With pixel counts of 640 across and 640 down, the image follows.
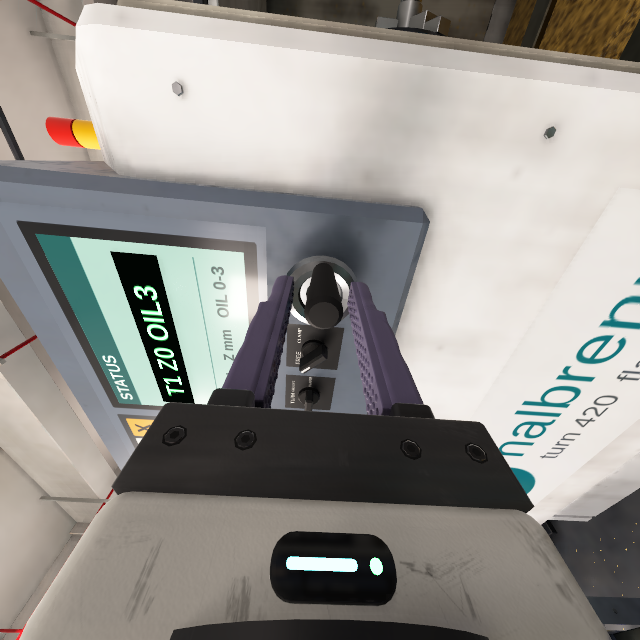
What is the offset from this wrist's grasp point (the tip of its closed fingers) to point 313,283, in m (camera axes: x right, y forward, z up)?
(-0.005, -0.012, 0.003)

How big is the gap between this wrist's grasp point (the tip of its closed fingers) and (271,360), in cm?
8.4

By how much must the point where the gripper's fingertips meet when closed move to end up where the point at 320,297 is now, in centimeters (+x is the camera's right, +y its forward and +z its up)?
(-0.1, -3.4, -0.8)

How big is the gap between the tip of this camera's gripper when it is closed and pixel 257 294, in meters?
0.098

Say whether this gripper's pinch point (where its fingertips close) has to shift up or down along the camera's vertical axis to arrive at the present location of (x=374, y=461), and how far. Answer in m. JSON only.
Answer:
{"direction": "down", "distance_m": 0.050}

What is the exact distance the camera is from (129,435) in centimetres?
36.6

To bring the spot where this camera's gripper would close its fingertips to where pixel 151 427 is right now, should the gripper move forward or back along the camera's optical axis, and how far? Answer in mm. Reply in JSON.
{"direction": "back", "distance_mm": 112}

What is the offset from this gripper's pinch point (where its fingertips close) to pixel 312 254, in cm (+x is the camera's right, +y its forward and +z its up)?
(-0.8, 5.6, 3.8)

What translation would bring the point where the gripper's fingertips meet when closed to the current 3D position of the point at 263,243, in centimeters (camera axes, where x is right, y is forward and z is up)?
(-5.0, 5.0, 4.7)

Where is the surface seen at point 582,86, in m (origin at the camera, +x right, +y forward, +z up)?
(0.188, 0.179, 0.167)

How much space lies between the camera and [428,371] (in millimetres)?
326

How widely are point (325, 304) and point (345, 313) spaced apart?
0.264 feet

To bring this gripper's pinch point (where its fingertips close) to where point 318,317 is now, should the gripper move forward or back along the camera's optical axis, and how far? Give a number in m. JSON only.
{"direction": "back", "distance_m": 0.029}

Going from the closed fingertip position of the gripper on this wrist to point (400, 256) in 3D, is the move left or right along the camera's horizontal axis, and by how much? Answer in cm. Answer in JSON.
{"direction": "right", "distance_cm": 7.1}

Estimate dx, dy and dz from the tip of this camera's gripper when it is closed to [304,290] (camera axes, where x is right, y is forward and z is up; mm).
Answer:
(-14, 39, 5)

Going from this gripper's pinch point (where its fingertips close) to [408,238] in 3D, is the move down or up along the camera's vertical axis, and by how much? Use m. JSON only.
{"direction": "up", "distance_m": 0.050}

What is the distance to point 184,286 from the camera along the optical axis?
9.41 inches

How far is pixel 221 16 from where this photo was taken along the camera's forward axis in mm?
176
